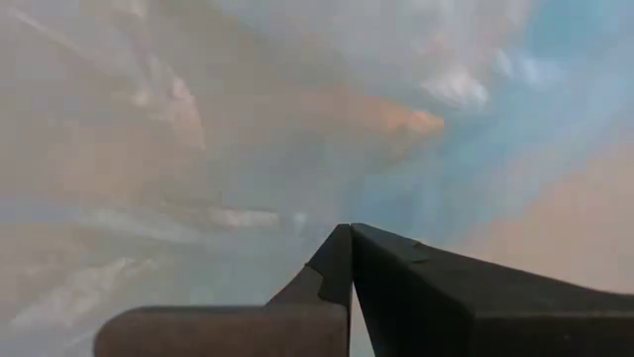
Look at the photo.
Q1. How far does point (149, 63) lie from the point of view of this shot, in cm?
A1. 25.6 cm.

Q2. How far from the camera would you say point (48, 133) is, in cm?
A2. 25.6 cm.

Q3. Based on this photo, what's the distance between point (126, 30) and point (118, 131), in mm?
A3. 81 mm.

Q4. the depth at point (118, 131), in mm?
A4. 260 mm.

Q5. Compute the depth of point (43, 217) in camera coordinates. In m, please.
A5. 0.261 m.

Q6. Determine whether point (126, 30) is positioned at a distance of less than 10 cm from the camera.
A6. Nope.

